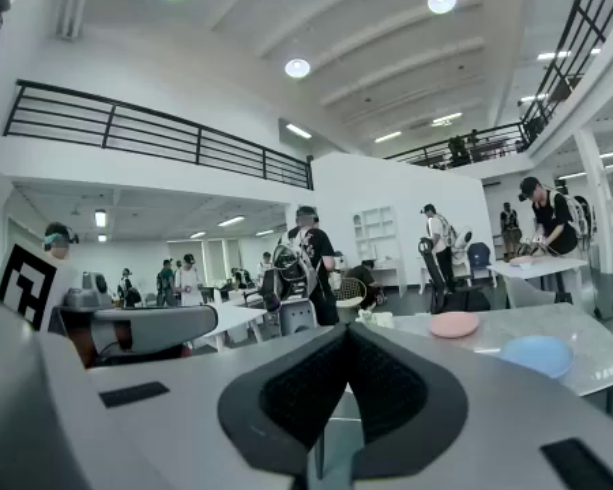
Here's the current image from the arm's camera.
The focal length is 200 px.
point (405,203) camera range (m): 3.97
point (210,86) camera range (m): 3.54
point (323,85) camera range (m): 5.34
